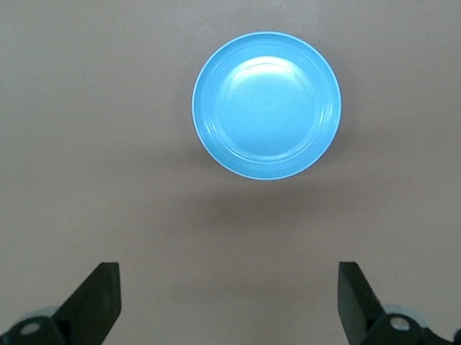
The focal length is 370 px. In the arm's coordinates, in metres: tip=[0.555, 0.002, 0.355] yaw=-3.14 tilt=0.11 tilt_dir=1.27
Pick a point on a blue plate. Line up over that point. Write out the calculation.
Blue plate: at (266, 93)
Spot straight below the gripper: (254, 126)
Gap right in the picture ≈ 0.017 m
Gap up in the picture ≈ 0.046 m
Picture right, in the arm's axes = (cos(yaw), sin(yaw)) = (cos(-3.14), sin(-3.14)) = (-1.000, -0.002)
Picture up, in the arm's axes = (-sin(yaw), cos(yaw)) = (0.002, -1.000)
Move = gap right × picture right + gap up × picture up = 0.017 × (-1.000, -0.002) + 0.046 × (0.002, -1.000) = (-0.017, -0.046) m
New position = tip + move = (0.555, 0.002) + (-0.017, -0.046) = (0.538, -0.044) m
Distance to move = √((-0.017)² + (-0.046)²) = 0.049 m
Lined up before moving (within 0.02 m)? 0.049 ≥ 0.02, so no
